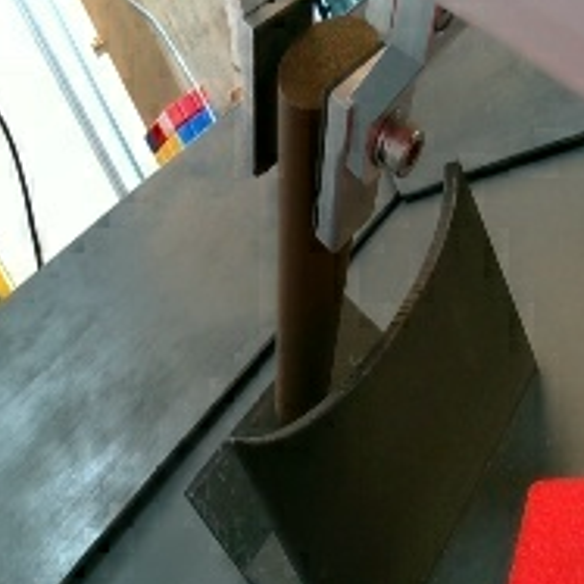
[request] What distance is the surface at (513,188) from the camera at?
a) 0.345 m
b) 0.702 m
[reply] a) 0.345 m
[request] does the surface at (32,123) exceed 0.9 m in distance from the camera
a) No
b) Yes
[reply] a) No
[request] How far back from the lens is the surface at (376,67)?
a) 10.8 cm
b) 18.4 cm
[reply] a) 10.8 cm
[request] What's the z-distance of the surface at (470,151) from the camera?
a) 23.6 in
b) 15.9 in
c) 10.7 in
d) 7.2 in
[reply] b) 15.9 in
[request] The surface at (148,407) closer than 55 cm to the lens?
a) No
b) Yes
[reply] b) Yes
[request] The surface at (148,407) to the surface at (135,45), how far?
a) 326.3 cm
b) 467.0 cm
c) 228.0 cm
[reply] a) 326.3 cm
